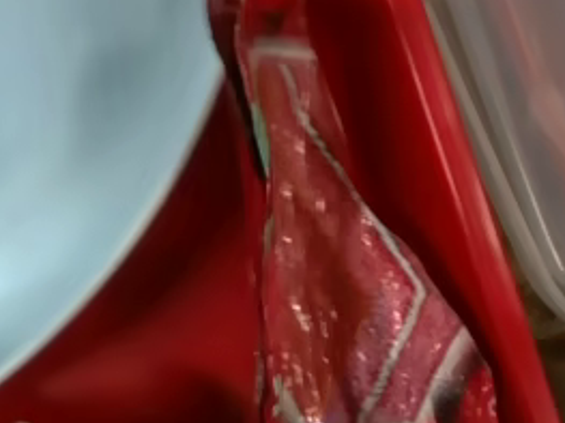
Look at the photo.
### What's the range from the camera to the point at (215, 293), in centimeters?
~11.8 cm

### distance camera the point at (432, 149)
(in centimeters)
~10.7 cm

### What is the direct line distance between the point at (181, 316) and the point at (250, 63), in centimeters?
~4.7 cm

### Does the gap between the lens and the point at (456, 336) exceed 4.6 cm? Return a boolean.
true

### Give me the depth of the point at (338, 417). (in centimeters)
~9.5 cm

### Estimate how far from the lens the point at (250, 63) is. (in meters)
~0.091 m

